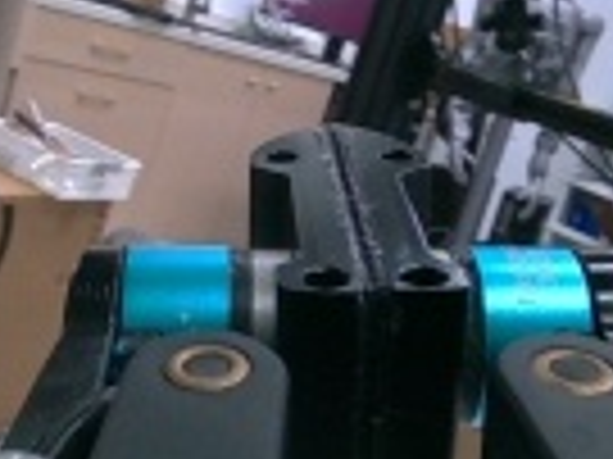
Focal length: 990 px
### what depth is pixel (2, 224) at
5.9 ft

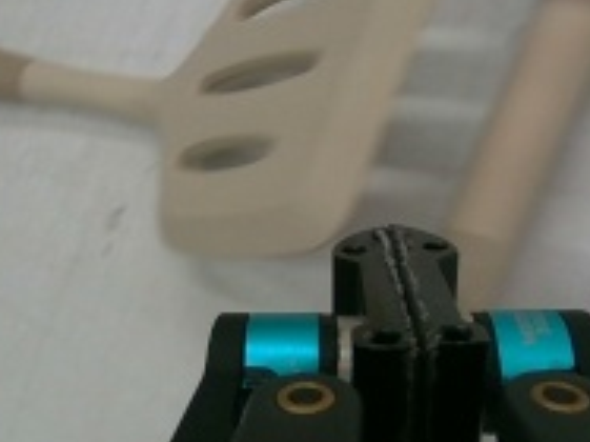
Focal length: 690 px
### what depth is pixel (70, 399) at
0.6 ft

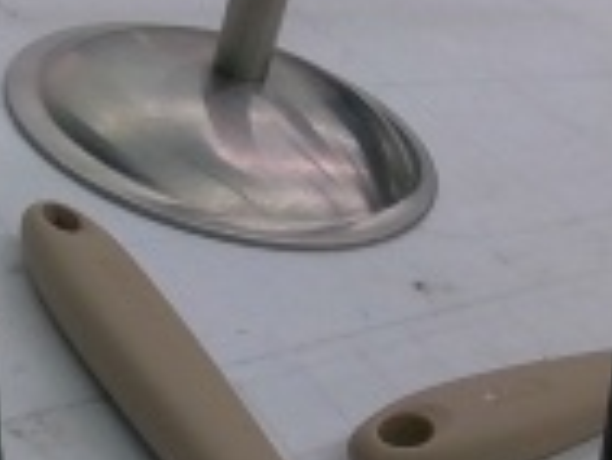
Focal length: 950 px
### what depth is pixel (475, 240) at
1.0 ft

